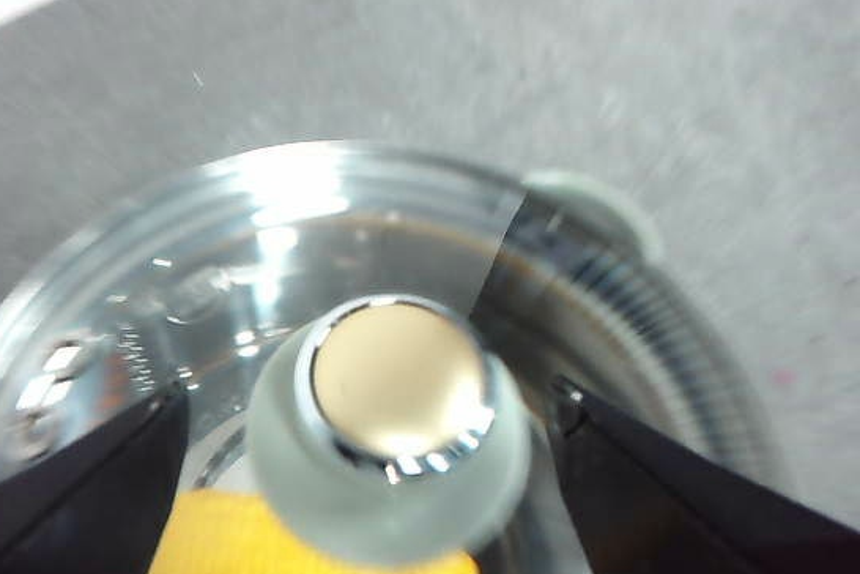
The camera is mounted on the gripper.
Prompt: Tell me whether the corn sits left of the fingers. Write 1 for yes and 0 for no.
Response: 1

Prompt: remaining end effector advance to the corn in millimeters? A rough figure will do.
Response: 74mm more.

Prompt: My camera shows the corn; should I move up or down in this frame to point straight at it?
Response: Nudge it down.

